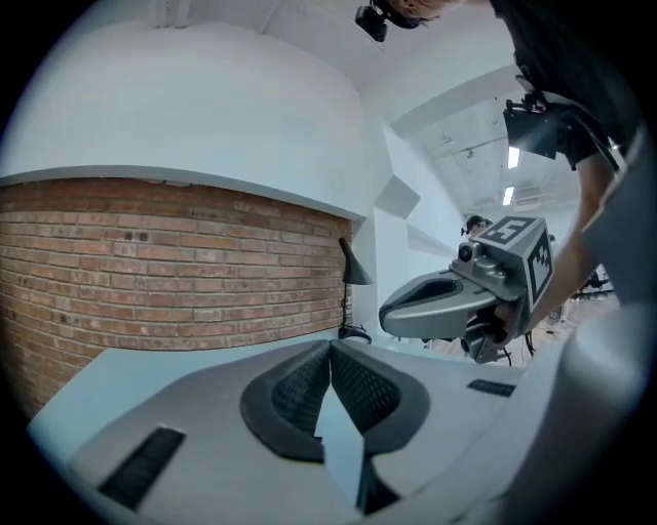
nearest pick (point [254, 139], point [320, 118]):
point [254, 139]
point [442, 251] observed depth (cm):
235.0
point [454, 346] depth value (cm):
168.1
